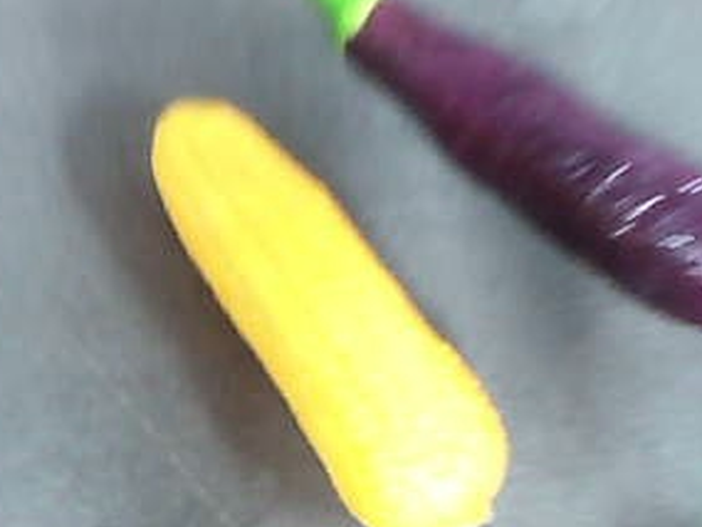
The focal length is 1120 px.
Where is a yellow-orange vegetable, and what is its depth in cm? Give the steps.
Location: (404, 426)
Edges: (260, 358), (392, 276)
Size in the image = sqrt((392 - 260)**2 + (358 - 276)**2) = 155 px
Actual size ~ 4.0 cm
Depth = focal length * actual size / size in the image = 1120 * 4.0 / 155 = 28.9 cm
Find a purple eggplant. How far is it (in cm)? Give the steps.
Location: (621, 199)
Edges: (508, 202), (573, 93)
Size in the image = sqrt((573 - 508)**2 + (202 - 93)**2) = 127 px
Actual size ~ 3.6 cm
Depth = focal length * actual size / size in the image = 1120 * 3.6 / 127 = 31.7 cm
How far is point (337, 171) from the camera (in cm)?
33.2
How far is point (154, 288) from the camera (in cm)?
30.9
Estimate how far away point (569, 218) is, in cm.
31.5
